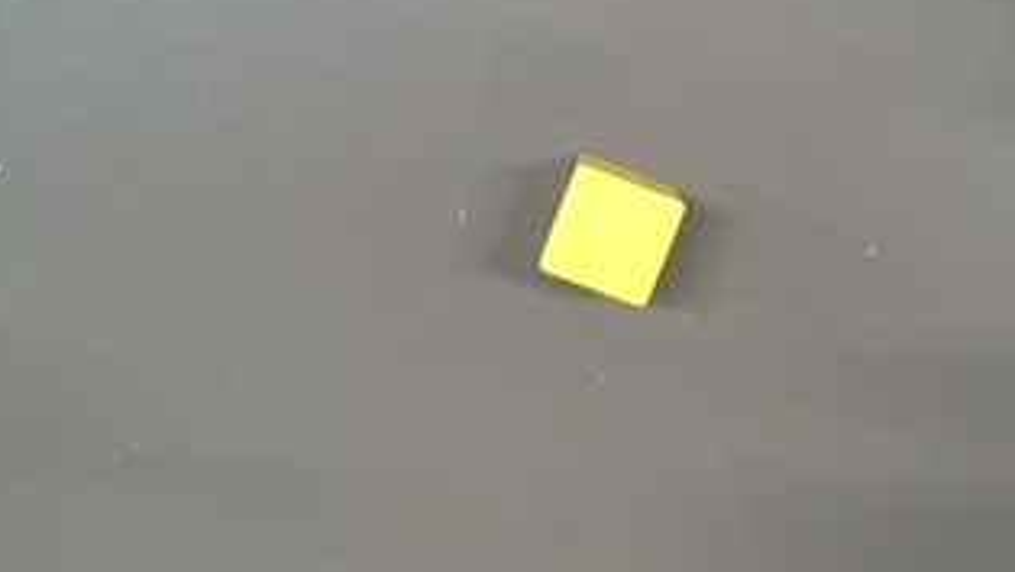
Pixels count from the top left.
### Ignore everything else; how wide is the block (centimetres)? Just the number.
5.4

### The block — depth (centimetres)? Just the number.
54.0

